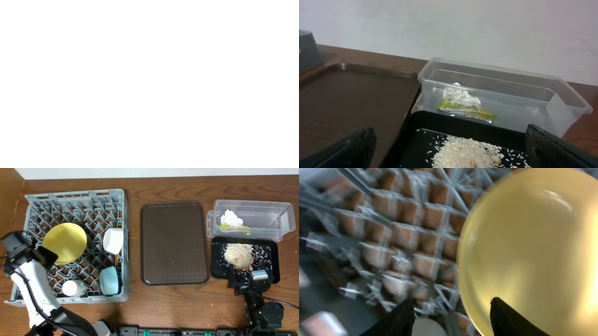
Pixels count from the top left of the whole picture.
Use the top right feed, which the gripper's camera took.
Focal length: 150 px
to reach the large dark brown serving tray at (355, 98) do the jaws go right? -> no
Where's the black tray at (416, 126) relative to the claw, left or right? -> I'm going with left.
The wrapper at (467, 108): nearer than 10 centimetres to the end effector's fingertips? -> no
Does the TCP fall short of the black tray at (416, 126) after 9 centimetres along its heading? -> yes
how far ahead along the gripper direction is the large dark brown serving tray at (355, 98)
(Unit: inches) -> I'd say 9.8 inches.
